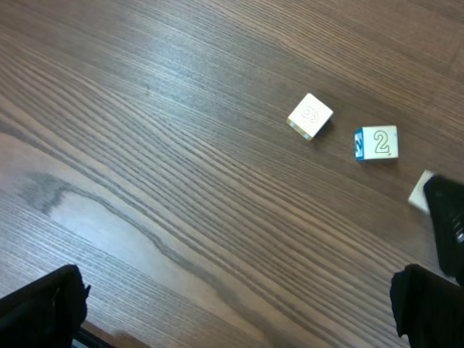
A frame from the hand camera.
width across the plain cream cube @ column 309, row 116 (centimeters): 3.0
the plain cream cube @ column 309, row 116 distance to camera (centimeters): 29.6
